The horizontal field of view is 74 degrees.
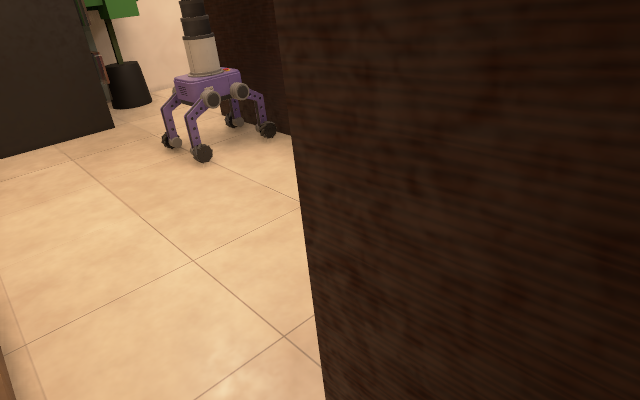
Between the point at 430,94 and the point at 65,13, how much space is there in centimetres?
297.1

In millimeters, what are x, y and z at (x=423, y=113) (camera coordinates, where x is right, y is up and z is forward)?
(93, 78, 379)

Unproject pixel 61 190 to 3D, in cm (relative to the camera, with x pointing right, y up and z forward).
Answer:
(-126.4, 4.6, 206.8)

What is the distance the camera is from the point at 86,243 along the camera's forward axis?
1592 mm

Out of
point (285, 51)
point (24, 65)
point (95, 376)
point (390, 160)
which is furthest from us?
point (24, 65)

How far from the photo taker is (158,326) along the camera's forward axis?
1.158 metres

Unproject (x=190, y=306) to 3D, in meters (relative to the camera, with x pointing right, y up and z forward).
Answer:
(-0.373, -0.307, 1.219)

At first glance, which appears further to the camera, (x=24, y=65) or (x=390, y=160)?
(x=24, y=65)

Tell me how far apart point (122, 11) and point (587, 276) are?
354.1cm

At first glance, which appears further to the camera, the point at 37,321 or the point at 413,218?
the point at 37,321

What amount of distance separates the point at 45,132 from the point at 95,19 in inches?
51.45

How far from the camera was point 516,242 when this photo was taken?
35.8 centimetres

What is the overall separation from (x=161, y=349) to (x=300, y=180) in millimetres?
758

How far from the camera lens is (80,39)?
2.688 m

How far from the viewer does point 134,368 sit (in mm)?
1035

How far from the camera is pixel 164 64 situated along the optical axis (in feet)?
12.970

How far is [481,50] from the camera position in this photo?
0.318m

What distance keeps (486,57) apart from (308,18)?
20.2 cm

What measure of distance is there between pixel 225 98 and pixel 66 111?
1.224 metres

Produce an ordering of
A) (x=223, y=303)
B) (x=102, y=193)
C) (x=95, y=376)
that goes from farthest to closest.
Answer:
(x=102, y=193)
(x=223, y=303)
(x=95, y=376)

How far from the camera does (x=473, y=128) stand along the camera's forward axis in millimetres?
348

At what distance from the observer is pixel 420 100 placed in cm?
37.6

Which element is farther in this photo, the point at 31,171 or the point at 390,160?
the point at 31,171
